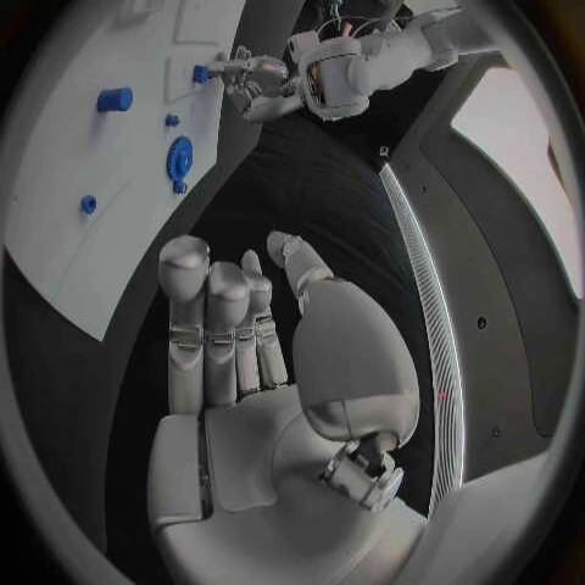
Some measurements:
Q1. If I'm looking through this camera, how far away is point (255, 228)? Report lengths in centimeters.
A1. Its depth is about 86.5 centimeters.

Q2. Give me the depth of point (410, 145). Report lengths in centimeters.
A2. About 200.0 centimeters from the camera.

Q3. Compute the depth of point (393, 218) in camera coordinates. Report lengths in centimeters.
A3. The depth is 217.8 centimeters.

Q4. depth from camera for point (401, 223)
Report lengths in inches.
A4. Around 87.3 inches.

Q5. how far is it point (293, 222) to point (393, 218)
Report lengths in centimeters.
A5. The distance is about 207.6 centimeters.

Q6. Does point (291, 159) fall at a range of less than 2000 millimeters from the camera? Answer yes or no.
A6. yes

